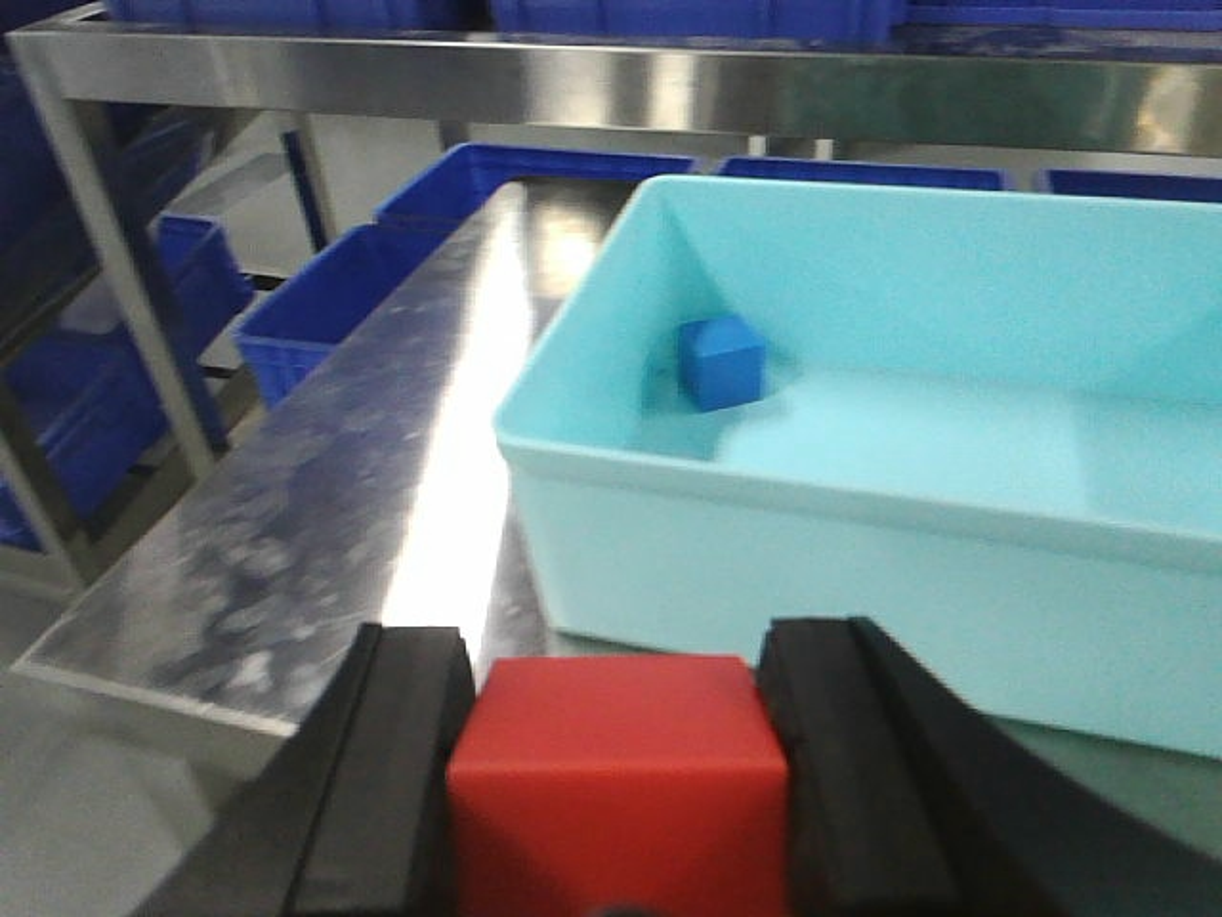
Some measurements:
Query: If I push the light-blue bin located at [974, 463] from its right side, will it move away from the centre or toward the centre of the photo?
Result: toward the centre
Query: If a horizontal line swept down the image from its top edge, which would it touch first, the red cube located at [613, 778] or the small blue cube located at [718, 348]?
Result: the small blue cube
